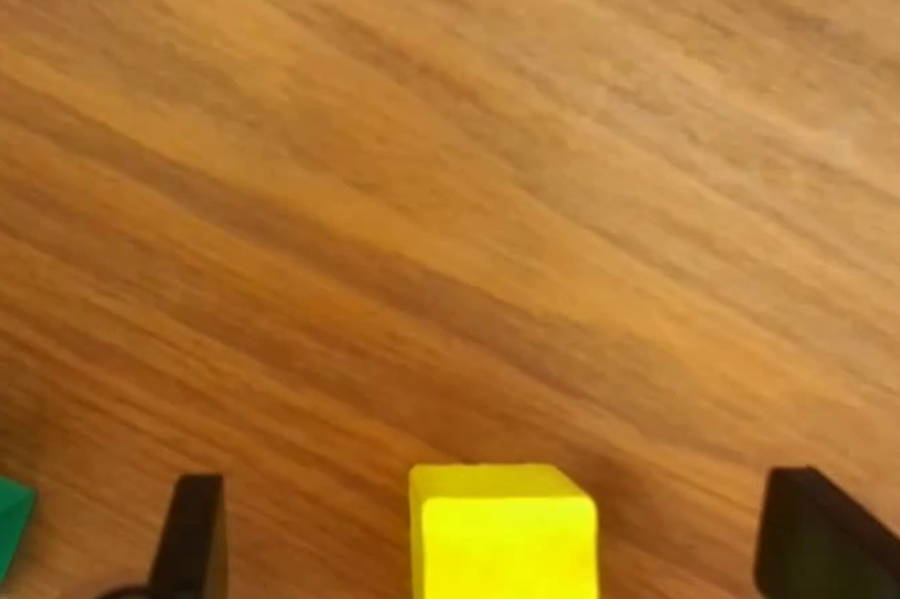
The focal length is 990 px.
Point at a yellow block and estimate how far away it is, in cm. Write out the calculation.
Position in the image: (509, 579)
Edge pixels: (411, 565), (597, 565)
Size in the image = 597 − 411 = 186 px
Physical size ≈ 3.1 cm
Depth = focal length × physical size ÷ size in the image = 990 × 3.1 ÷ 186 = 16.5 cm
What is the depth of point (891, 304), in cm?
18.9
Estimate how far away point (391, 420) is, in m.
0.195
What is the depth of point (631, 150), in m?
0.187
